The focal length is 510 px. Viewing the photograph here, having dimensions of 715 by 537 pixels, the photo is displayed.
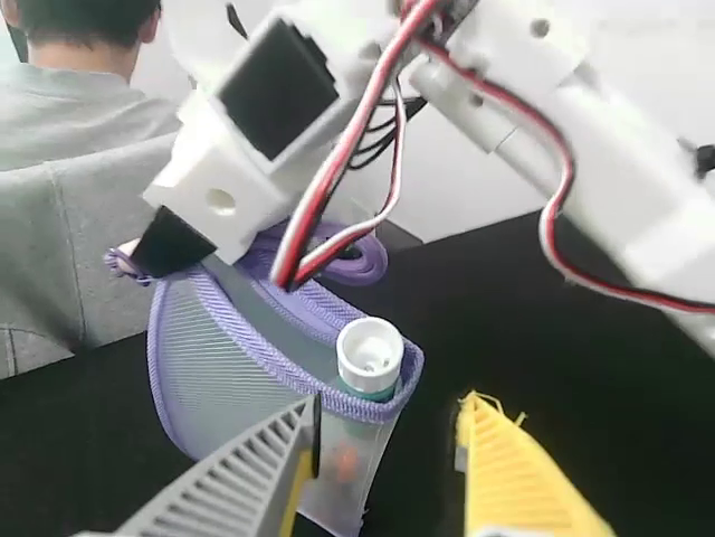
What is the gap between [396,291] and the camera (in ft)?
1.793

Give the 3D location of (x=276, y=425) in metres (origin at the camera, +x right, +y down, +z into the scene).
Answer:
(-0.016, 0.038, 0.120)

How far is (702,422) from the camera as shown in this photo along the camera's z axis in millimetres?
365

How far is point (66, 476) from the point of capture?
38.7 cm

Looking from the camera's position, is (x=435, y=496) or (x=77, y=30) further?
(x=77, y=30)

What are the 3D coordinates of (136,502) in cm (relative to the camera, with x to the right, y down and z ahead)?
(-14.8, 16.9, 36.0)

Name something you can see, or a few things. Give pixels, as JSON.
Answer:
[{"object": "white-capped tube", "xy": [369, 352]}]

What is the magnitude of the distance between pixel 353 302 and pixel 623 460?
0.911 feet

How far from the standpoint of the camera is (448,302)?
519 millimetres

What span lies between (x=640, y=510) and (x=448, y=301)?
0.247 metres

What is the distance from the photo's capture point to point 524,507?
91 millimetres

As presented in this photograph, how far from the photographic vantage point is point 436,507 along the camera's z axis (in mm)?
335

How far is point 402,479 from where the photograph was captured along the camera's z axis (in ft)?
1.165

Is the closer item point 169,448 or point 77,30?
point 169,448

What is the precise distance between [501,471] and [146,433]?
1.243ft

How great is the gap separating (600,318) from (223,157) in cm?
40.9

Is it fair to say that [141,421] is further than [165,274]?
Yes

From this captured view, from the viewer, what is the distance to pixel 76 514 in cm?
35.8
